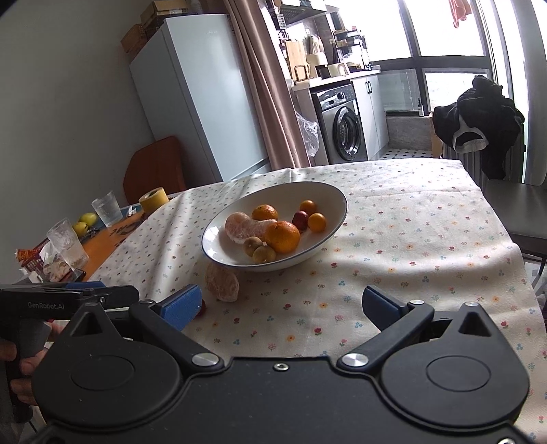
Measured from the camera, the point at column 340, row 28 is 222 centimeters away.
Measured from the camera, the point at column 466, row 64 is 160 centimeters away.
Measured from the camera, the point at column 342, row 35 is 221 centimeters away.
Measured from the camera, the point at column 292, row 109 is 132 centimeters away.
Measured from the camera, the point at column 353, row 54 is 227 centimeters away.
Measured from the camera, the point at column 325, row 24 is 219 centimeters away.
